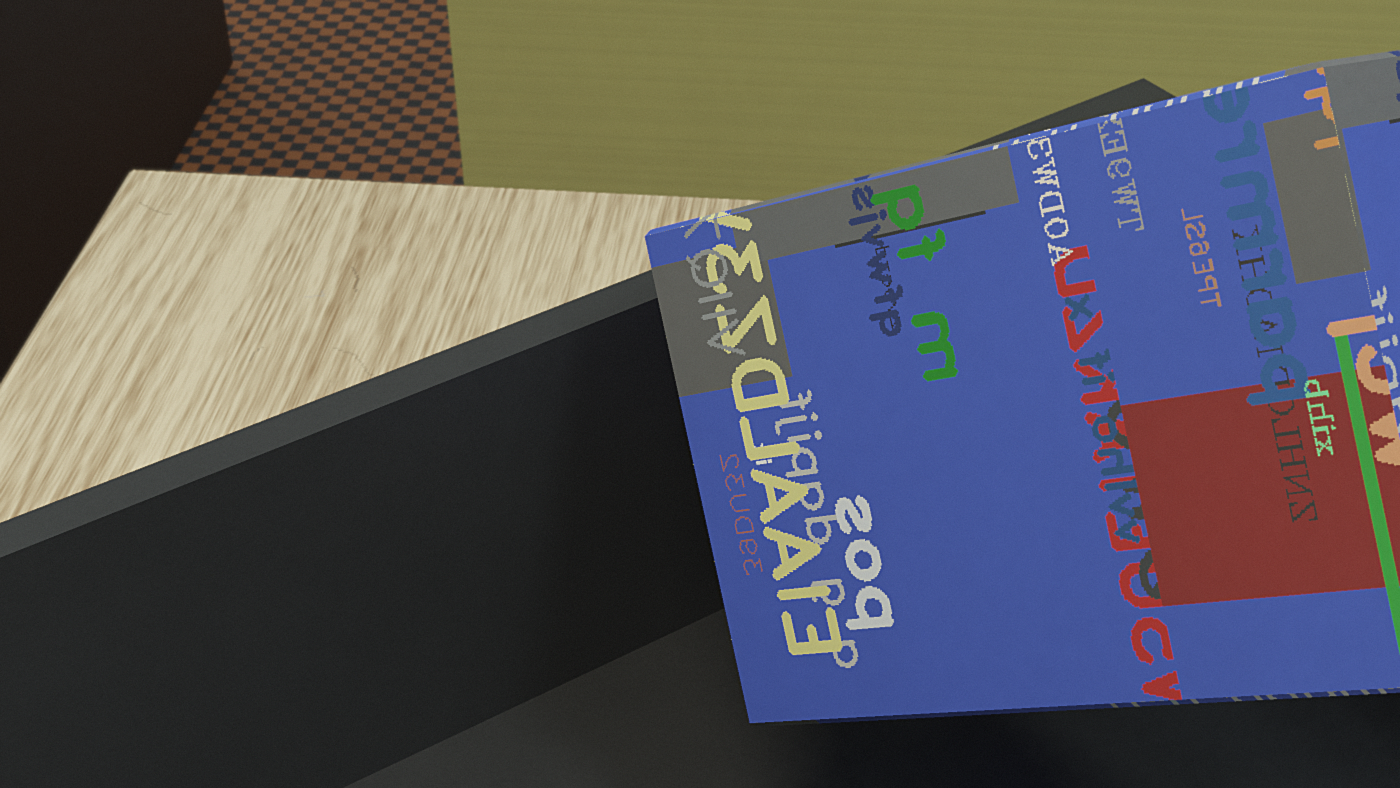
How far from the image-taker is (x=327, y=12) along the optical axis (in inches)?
102.10

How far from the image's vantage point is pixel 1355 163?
0.284 meters

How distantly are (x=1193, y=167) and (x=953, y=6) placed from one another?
2.027 feet

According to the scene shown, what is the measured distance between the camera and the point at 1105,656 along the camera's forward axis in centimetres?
31.5

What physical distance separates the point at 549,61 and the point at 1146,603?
0.656m

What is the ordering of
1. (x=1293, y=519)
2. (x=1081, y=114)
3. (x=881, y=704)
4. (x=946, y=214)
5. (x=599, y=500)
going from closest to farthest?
(x=1293, y=519), (x=946, y=214), (x=881, y=704), (x=599, y=500), (x=1081, y=114)

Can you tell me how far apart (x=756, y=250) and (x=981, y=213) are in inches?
1.55

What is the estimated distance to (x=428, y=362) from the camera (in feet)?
1.213

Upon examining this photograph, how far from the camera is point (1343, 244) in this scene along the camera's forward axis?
0.283m

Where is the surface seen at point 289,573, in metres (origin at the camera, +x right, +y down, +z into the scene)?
(-0.063, 0.027, 0.367)

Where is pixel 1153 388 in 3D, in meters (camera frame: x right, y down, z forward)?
(0.057, -0.001, 0.303)

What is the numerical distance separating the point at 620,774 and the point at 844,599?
73 mm

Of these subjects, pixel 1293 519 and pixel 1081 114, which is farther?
pixel 1081 114

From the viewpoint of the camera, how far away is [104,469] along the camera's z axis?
1.549 ft

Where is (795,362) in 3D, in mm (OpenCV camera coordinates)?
(14, -4, 341)

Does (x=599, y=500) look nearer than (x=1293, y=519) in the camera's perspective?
No

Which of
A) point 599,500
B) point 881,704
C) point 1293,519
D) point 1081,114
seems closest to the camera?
point 1293,519

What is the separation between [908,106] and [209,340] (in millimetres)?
470

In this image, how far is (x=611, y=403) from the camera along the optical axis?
38.9 cm

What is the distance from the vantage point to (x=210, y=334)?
1.670 feet

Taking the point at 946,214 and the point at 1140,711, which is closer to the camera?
the point at 946,214

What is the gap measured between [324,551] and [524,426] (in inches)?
1.47

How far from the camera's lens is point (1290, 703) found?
40.8 cm
